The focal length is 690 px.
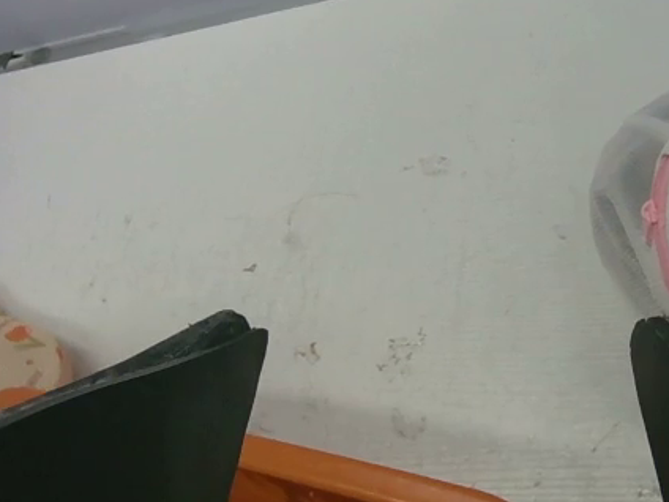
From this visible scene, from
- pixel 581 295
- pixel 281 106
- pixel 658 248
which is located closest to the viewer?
pixel 658 248

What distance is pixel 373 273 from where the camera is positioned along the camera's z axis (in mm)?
486

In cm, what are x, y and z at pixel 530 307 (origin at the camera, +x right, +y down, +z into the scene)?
(12.3, 3.5, 41.5)

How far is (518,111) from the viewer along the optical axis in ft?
1.61

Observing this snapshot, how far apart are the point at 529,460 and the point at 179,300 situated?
0.31m

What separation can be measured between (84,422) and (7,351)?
50.7 centimetres

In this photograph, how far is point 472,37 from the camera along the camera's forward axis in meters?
0.55

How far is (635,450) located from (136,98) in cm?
57.9

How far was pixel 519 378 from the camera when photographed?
15.66 inches

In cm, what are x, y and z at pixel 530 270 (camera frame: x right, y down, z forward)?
(12.6, 1.3, 42.7)

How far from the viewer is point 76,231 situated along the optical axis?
666 mm

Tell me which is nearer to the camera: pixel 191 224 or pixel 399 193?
pixel 399 193

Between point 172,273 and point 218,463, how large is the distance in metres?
0.46

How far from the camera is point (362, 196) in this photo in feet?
1.72

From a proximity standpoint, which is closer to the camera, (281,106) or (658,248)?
(658,248)

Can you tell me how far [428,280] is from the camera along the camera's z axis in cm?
46.1

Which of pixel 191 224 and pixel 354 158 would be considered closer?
pixel 354 158

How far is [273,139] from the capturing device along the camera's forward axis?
23.68 inches

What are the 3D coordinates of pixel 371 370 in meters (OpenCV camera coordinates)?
(0.026, 0.078, 0.451)

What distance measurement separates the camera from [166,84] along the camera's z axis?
0.71m

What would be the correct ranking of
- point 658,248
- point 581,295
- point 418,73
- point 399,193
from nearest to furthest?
1. point 658,248
2. point 581,295
3. point 399,193
4. point 418,73

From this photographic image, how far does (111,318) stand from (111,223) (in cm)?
9.9

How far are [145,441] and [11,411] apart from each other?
1.7 cm
